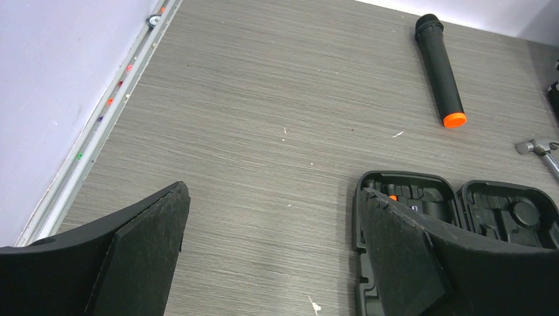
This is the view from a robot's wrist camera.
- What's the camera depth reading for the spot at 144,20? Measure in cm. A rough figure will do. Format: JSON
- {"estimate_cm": 56}
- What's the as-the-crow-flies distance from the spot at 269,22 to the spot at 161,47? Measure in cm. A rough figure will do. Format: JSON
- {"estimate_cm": 20}
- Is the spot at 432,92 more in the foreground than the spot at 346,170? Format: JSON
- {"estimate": false}
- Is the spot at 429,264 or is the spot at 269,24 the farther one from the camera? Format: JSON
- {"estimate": "spot at 269,24"}
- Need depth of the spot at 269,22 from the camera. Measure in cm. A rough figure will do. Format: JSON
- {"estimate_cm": 55}
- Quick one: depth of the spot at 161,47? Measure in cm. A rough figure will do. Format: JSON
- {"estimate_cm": 49}
